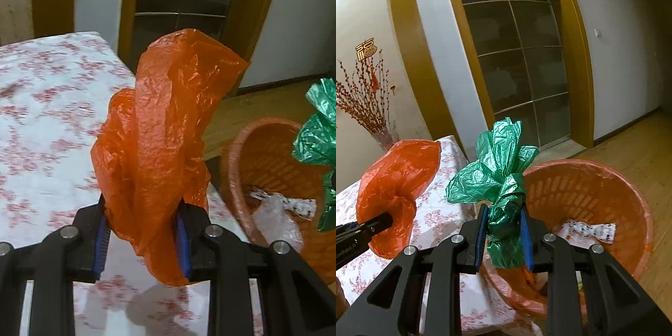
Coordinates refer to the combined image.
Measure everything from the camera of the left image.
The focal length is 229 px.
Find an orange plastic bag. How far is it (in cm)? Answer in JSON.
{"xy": [162, 144], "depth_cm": 8.6}
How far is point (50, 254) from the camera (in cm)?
6.1
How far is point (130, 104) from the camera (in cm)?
10.3
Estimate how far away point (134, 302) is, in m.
0.142
